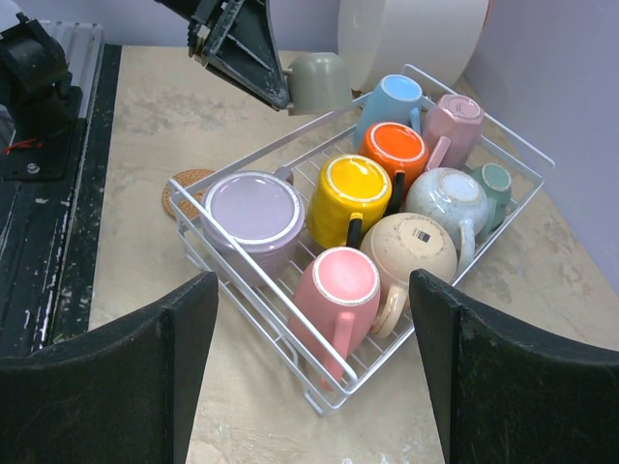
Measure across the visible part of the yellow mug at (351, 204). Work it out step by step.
Actual span ≈ 8.0 cm
Edge pixels: (313, 192), (382, 215)
Apparent span = √((382 − 313)² + (215 − 192)²) = 73 px
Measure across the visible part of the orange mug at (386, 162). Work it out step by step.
Actual span ≈ 7.7 cm
Edge pixels: (362, 143), (412, 182)
Apparent span = √((412 − 362)² + (182 − 143)²) = 63 px
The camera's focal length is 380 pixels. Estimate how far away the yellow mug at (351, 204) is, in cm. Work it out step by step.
Depth = focal length × actual span / apparent span = 380 × 8.0 / 73 = 41.6 cm
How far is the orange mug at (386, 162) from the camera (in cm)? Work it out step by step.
Depth = focal length × actual span / apparent span = 380 × 7.7 / 63 = 46.4 cm
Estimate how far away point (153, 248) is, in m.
0.47
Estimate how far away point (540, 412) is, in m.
0.06
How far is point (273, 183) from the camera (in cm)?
39.4
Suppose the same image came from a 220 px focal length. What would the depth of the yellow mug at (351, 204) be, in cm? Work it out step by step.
Depth = focal length × actual span / apparent span = 220 × 8.0 / 73 = 24.1 cm
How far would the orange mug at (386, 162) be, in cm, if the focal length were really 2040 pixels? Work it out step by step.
Depth = focal length × actual span / apparent span = 2040 × 7.7 / 63 = 249.3 cm
